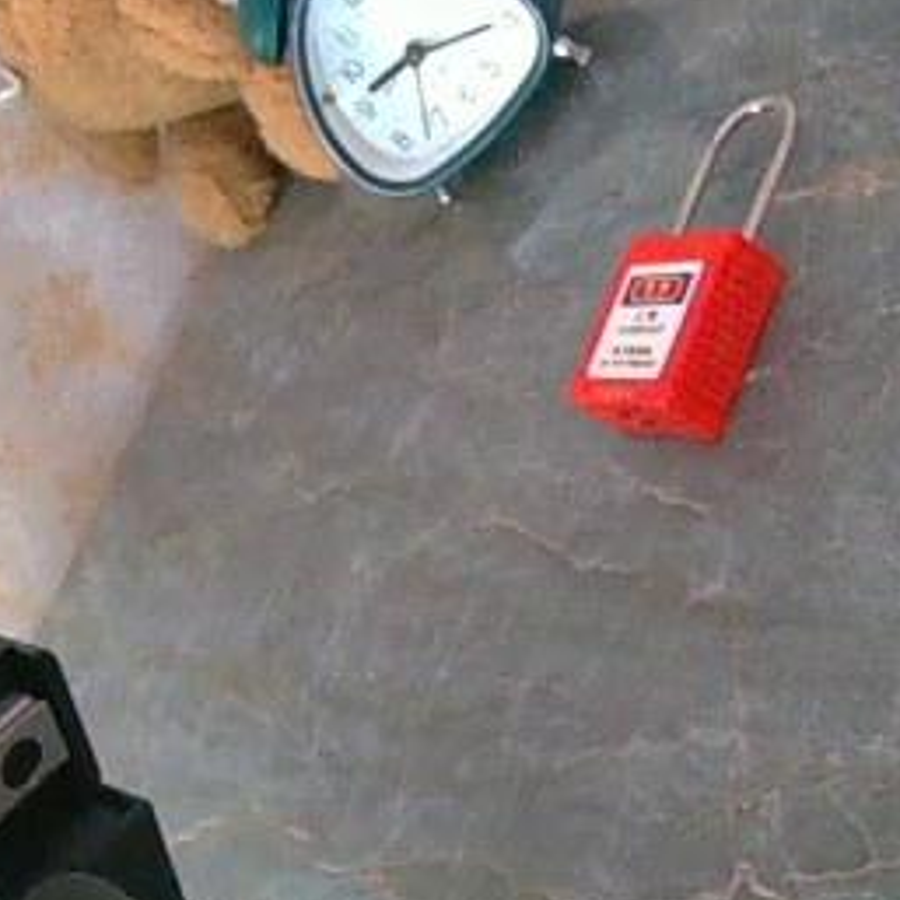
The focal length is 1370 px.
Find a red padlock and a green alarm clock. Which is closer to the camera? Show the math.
Red padlock: at (691, 292), depth ~ 31.5 cm
Green alarm clock: at (418, 36), depth ~ 42.4 cm
Compare the depths: 31.5 < 42.4
Answer: red padlock
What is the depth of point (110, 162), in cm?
59.7
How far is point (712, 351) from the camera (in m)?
0.313
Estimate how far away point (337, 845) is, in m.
0.382
